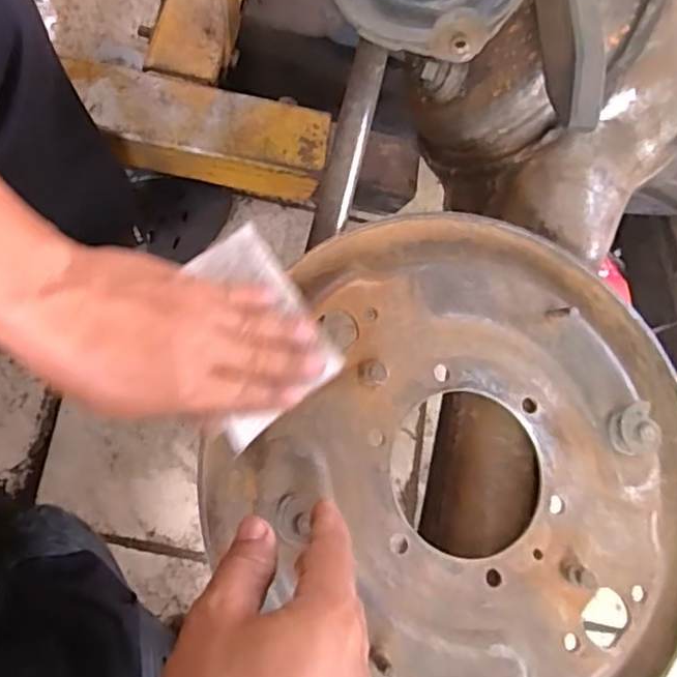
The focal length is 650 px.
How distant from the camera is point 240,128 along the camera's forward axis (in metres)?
0.59

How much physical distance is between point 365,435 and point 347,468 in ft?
0.07

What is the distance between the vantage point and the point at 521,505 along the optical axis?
435 mm

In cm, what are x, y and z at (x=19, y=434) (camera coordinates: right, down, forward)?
(-33.5, 10.0, 65.5)

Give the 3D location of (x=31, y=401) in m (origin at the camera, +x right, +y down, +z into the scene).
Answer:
(-0.326, 0.067, 0.661)

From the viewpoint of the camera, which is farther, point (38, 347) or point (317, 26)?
point (317, 26)

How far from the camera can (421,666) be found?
0.38m

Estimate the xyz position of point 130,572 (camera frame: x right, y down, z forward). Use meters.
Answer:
(-0.213, 0.234, 0.671)

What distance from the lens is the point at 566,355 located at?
1.394 feet

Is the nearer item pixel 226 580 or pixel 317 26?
pixel 226 580

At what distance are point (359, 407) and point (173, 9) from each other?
0.45 metres

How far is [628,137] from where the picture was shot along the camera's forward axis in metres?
0.44

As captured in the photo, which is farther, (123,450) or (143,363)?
(123,450)

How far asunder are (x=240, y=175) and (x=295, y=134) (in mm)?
67

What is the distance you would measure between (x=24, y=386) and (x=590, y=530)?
53.3cm

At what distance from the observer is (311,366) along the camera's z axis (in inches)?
14.63

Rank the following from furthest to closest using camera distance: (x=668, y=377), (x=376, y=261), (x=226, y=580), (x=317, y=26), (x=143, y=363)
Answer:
(x=317, y=26) → (x=668, y=377) → (x=376, y=261) → (x=143, y=363) → (x=226, y=580)

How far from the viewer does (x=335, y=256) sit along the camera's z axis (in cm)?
40.2

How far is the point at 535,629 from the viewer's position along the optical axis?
40.7 centimetres

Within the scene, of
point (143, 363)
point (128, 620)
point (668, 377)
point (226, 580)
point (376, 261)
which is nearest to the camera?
point (226, 580)

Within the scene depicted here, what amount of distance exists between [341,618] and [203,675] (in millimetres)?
54

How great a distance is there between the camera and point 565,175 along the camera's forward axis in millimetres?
441

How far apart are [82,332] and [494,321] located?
0.811ft
